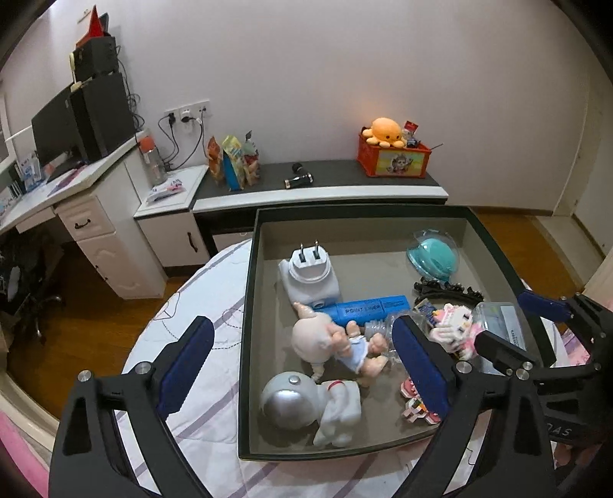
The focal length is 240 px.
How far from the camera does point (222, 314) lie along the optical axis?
0.23m

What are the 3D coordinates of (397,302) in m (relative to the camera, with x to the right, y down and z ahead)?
(0.093, 0.049, 0.211)

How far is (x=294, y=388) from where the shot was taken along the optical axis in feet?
0.44

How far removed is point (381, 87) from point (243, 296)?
1185 millimetres

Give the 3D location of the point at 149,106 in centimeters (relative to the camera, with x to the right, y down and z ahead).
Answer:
(-75.7, -73.3, 83.7)

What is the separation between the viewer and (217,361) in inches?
7.47

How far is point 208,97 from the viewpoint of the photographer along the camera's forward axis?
87.9 centimetres

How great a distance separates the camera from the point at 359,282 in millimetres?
248

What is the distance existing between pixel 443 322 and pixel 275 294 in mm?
164

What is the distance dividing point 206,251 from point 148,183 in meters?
0.47

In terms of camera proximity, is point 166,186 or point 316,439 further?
point 166,186

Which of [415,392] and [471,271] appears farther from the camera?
[471,271]

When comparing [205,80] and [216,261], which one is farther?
[205,80]

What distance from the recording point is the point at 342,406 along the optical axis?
0.12 metres

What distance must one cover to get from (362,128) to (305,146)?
0.31 meters

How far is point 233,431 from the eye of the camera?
0.14 metres

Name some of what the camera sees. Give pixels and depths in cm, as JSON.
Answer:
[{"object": "big-headed doll", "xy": [333, 344], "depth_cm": 15.3}, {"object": "dark-rimmed tray", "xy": [249, 308], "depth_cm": 17.7}, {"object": "white plug adapter", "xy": [310, 276], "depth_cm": 19.9}, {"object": "blue marker", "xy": [367, 308], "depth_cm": 20.8}]

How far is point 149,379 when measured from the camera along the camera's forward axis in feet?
0.20
